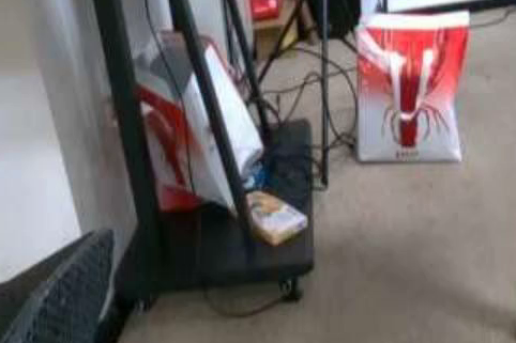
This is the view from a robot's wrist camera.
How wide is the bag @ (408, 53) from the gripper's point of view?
26 cm
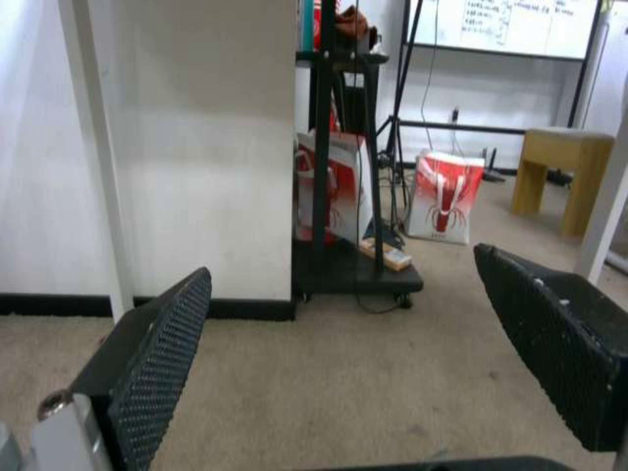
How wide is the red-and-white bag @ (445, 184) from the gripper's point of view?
27 cm
